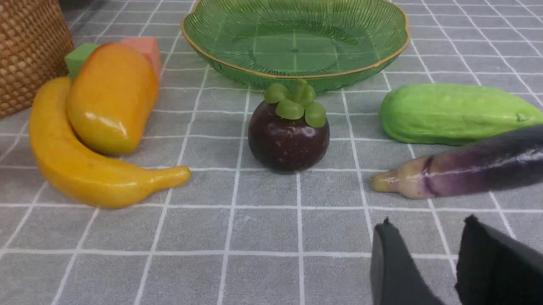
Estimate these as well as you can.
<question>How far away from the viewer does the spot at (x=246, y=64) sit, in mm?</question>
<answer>~431 mm</answer>
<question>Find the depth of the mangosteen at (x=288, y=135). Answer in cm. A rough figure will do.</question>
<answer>~27 cm</answer>
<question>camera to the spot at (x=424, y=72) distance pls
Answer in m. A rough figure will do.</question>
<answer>~0.42 m</answer>
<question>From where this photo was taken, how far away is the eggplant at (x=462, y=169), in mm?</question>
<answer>~264 mm</answer>
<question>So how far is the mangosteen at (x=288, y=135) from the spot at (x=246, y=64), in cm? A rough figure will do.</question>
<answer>~19 cm</answer>
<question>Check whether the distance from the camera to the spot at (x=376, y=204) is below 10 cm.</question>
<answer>no</answer>
